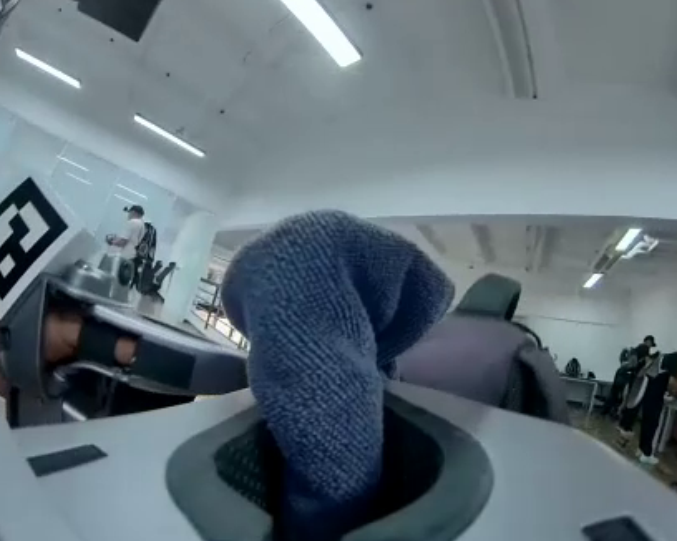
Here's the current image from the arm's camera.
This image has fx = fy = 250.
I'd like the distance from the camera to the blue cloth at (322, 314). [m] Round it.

Estimated at 0.07 m.

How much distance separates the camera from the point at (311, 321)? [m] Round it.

About 0.07 m.

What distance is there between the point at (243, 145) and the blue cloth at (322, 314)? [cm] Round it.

488 cm

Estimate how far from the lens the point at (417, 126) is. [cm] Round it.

Roughly 244 cm.

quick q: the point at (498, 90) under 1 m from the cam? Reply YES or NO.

NO

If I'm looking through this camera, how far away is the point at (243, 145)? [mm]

The camera is 4038 mm from the point at (243, 145).

